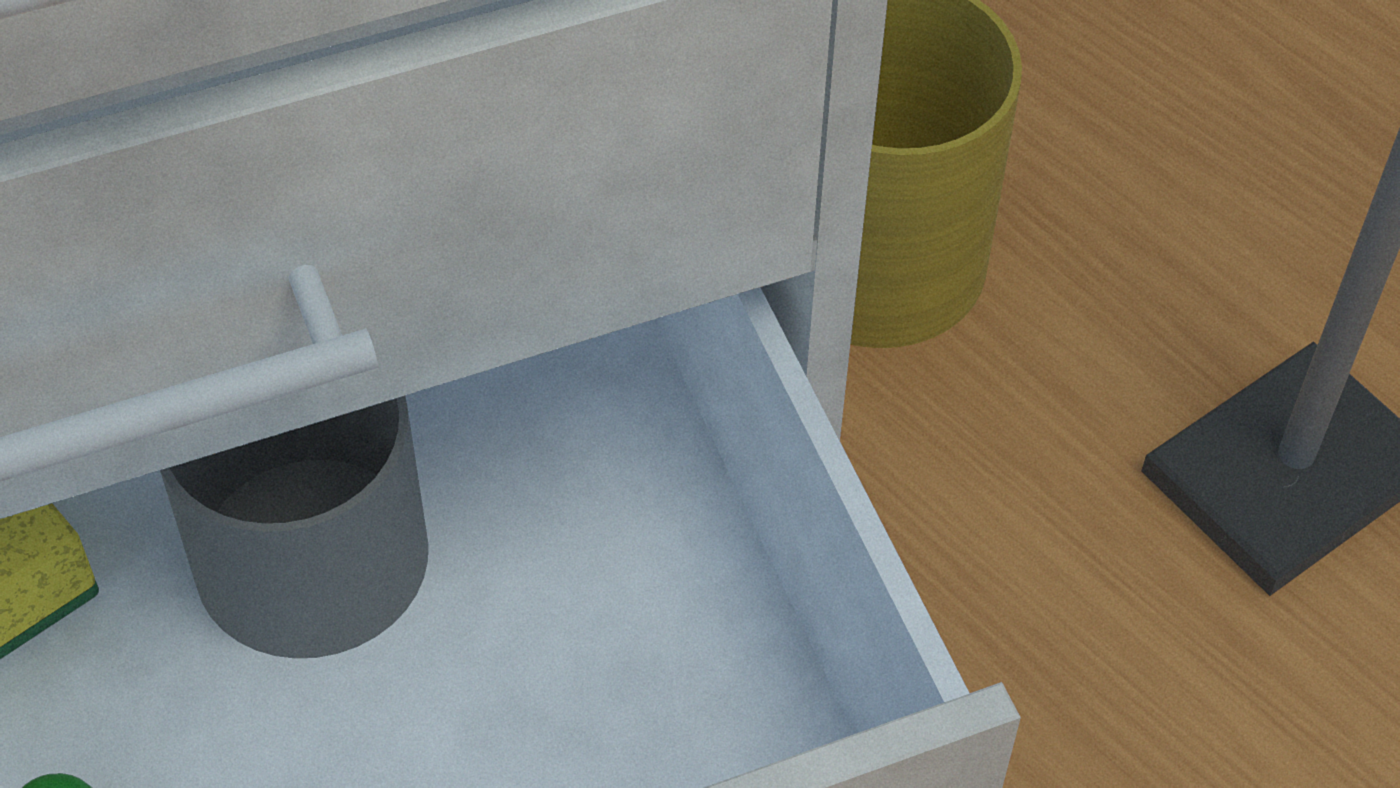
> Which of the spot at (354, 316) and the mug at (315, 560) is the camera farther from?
The mug at (315, 560)
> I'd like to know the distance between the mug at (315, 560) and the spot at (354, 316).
13.6 centimetres
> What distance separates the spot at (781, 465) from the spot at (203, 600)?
20.7 centimetres
